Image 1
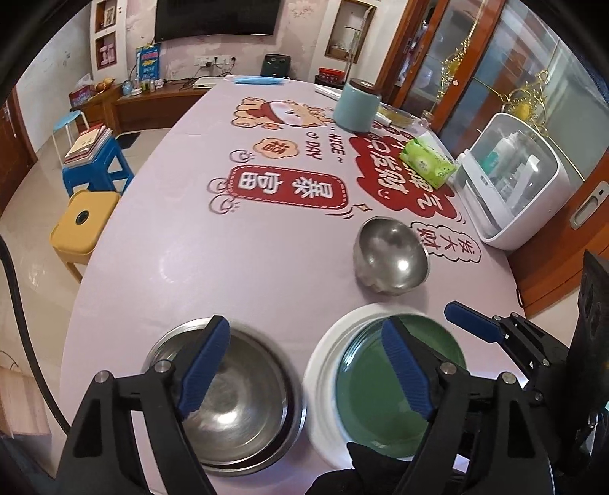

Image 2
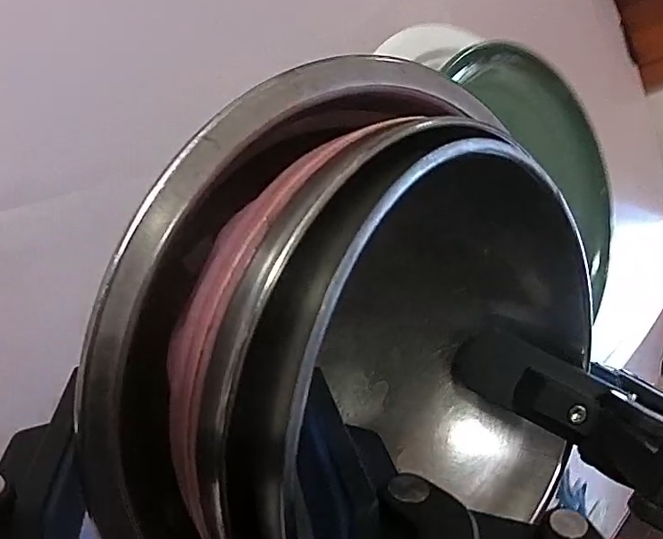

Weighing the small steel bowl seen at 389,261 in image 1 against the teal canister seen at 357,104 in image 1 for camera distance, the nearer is the small steel bowl.
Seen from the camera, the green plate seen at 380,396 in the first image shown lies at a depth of 21.3 centimetres.
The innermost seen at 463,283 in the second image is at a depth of 15.1 centimetres.
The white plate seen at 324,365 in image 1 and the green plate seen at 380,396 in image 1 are 7.4 centimetres apart.
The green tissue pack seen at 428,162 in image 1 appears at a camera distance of 47.6 centimetres.
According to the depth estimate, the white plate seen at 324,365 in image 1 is 23.2 centimetres from the camera.
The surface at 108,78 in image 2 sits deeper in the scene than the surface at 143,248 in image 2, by 9.1 centimetres.
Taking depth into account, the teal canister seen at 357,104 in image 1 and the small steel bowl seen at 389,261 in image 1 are 42.8 centimetres apart.
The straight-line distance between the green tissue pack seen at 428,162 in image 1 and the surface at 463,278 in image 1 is 29.2 centimetres.
